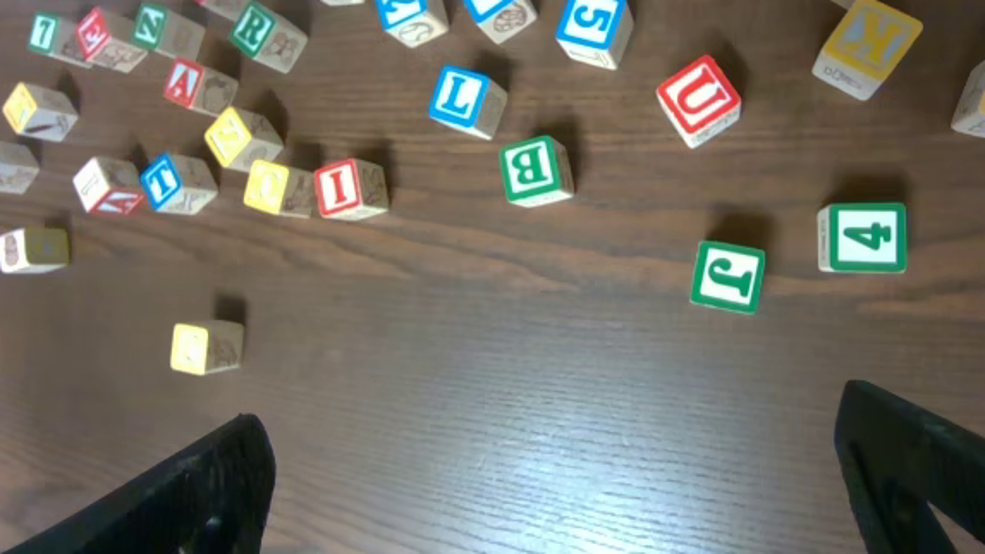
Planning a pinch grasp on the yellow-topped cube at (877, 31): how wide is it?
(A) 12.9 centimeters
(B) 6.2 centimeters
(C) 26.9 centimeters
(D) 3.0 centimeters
(D) 3.0 centimeters

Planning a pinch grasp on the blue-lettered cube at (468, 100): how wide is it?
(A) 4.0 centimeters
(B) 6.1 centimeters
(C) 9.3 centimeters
(A) 4.0 centimeters

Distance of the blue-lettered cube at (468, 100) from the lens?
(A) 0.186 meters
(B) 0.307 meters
(B) 0.307 meters

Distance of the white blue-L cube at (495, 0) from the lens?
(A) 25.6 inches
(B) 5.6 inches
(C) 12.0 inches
(C) 12.0 inches

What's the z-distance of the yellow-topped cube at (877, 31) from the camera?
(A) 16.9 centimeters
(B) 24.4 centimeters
(B) 24.4 centimeters

